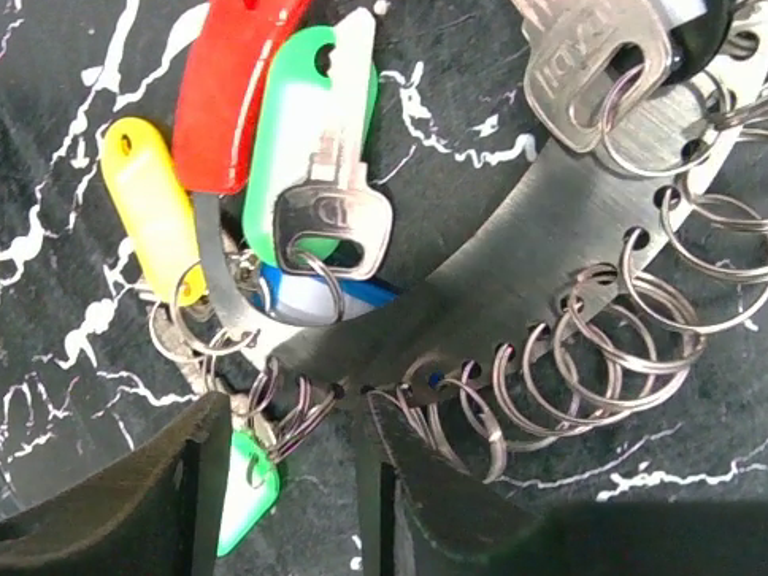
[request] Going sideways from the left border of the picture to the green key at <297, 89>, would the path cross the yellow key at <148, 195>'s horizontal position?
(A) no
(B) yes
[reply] B
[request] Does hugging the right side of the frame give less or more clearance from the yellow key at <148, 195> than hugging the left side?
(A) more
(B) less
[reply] A
